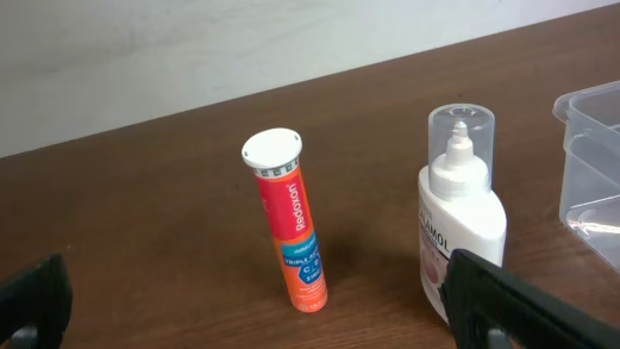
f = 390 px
**How much distance separates the camera from the white squeeze bottle seen at (462, 213)?**
Approximately 19.9 centimeters.

**Do we move right or left to line up with the white squeeze bottle seen at (462, 213)?**
Right.

